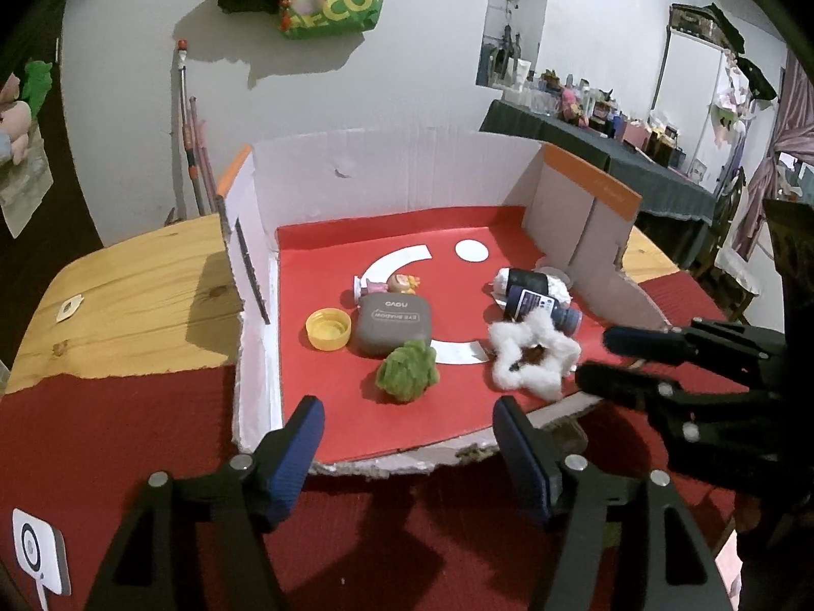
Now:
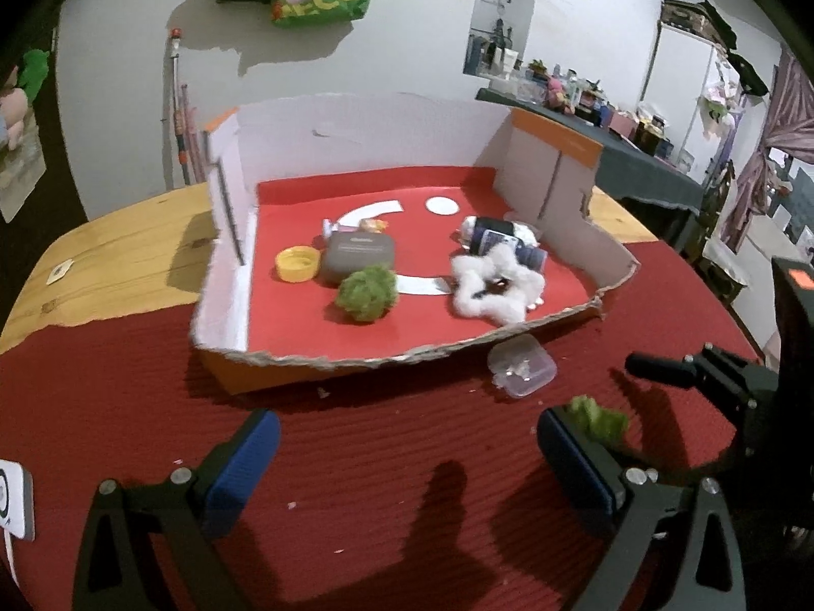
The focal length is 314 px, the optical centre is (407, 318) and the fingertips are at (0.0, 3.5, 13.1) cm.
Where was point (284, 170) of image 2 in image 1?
[305, 213]
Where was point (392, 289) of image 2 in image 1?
[432, 369]
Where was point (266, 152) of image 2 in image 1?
[285, 195]
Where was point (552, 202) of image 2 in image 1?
[584, 249]
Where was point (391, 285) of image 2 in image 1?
[432, 364]
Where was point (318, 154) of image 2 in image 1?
[340, 196]
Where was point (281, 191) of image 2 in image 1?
[302, 236]
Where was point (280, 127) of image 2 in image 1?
[299, 168]
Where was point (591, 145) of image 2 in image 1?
[629, 196]
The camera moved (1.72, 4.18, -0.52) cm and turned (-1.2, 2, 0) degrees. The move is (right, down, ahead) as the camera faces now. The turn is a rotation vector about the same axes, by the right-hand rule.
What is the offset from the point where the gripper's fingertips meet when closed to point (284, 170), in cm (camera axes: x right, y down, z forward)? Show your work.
In image 1: (305, 213)
Lens distortion: too large to triangulate
Estimated depth ≈ 25.4 cm
Right of the camera ≈ -11.5 cm
Down from the camera ≈ -13.8 cm
From the fingertips = (right, down, depth) - fingertips = (-11.5, -13.8, 25.4) - (0.0, 3.5, 13.1) = (-11.5, -17.3, 12.3) cm
Between the fingers? no
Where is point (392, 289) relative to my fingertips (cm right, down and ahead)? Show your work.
In image 1: (432, 369)
Lens distortion: small
Without the rotation = (432, 369) rotated by (1.2, -2, 0) degrees = (421, 362)
Parallax in y = 362 - 289 = 73 px
Pixels from centre = 362 - 318 = 44 px
Depth = (focal length · move down - pixels from centre · move ahead) / parallax = (314 · 4.18 - 44 · (-0.52)) / 73 = (1312.52 - (-22.88)) / 73 = 1335.4 / 73 = 18.3 cm
Right of the camera = (x - centre x) · depth / focal length = (392 - 407) · 18.3 / 314 = -0.9 cm
Down from the camera = (y - centre y) · depth / focal length = (289 - 318) · 18.3 / 314 = -1.7 cm
From the fingertips = (right, down, depth) - fingertips = (-0.9, -1.7, 18.3) - (0.0, 3.5, 13.1) = (-0.9, -5.2, 5.2) cm
Between the fingers? no
